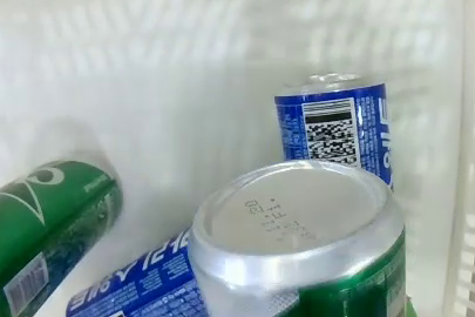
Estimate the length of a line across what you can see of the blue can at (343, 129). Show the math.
True size ~ 5.2 cm
Edge pixels: (281, 132), (388, 128)
Apparent size = sqrt((388 - 281)**2 + (132 - 128)**2) = 107 px
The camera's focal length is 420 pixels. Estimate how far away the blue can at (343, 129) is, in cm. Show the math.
Distance = focal length * true size / apparent size = 420 * 5.2 / 107 = 20.4 cm
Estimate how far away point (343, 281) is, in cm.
9.0
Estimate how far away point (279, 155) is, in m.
0.221
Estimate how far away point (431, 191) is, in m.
0.236
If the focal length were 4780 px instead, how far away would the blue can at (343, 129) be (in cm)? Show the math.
Distance = focal length * true size / apparent size = 4780 * 5.2 / 107 = 232.3 cm
